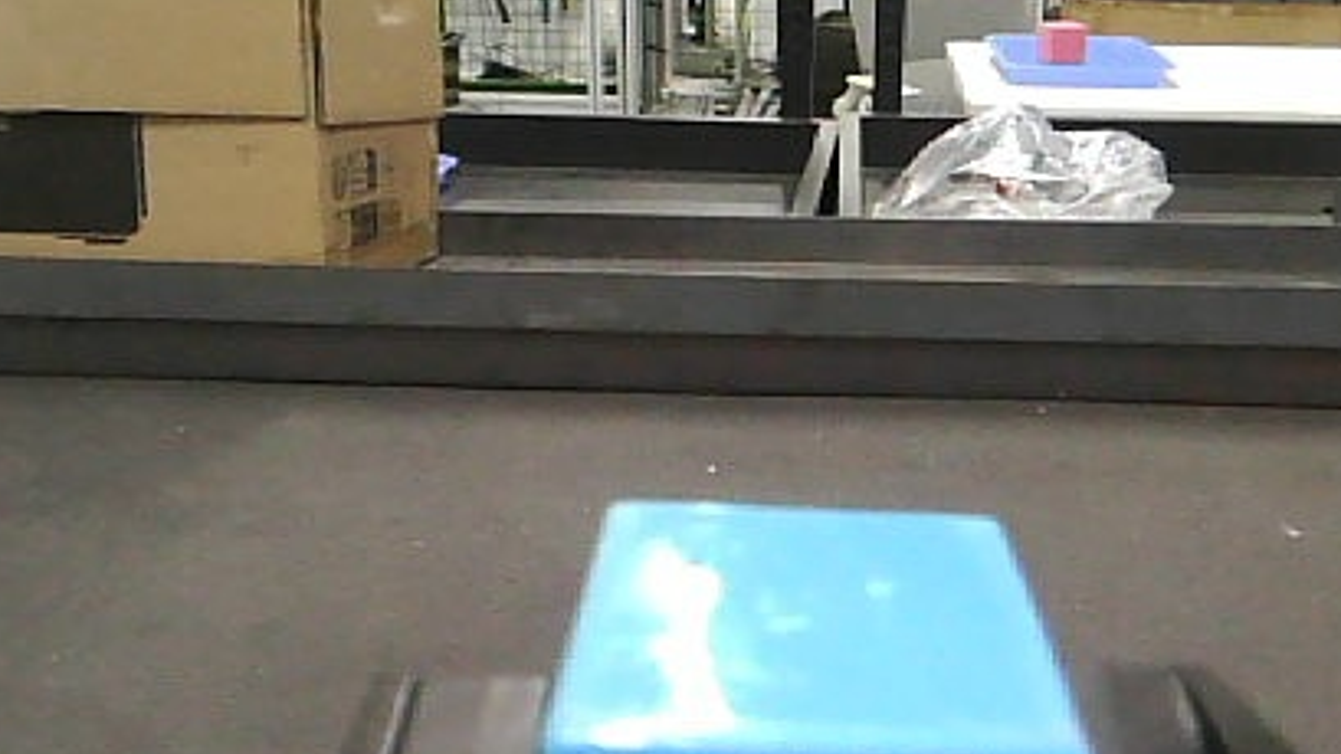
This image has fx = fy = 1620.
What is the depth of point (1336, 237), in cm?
121.7
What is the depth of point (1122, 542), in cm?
80.7
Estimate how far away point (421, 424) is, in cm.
94.9
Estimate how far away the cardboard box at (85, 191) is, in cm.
100.0
